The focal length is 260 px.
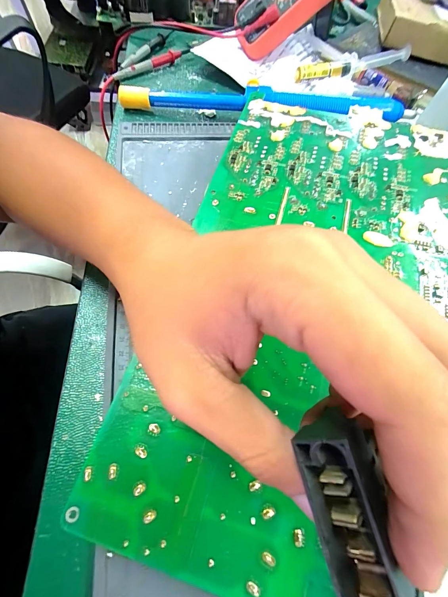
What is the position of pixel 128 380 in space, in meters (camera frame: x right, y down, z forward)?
(-0.053, 0.045, 0.145)

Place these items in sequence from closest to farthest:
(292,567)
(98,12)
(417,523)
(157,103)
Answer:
(417,523)
(292,567)
(157,103)
(98,12)

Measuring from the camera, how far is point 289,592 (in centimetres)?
11.0

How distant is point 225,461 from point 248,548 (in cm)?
3.4

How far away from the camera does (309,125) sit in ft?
0.779

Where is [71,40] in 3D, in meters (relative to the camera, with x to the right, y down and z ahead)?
(-0.743, -1.256, 1.290)

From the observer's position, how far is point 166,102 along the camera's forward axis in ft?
0.969

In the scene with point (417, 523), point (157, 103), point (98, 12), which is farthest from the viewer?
point (98, 12)

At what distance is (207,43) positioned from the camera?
358 millimetres

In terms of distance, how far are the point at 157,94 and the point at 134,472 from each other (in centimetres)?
35.3

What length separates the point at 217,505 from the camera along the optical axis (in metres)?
0.122

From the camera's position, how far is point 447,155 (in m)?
0.218

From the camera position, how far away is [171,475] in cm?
12.7

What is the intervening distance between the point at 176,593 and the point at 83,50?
1849 millimetres

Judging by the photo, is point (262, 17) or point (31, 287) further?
point (31, 287)

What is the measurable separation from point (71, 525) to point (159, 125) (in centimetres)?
34.1

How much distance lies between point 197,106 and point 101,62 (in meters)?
1.511

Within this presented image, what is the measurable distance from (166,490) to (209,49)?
498mm

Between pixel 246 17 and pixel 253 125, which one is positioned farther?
pixel 246 17

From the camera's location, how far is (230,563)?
114mm

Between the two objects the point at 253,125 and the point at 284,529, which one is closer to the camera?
the point at 284,529

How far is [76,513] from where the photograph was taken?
0.121 meters

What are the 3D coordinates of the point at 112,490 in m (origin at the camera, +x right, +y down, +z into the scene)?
(-0.053, 0.091, 0.125)
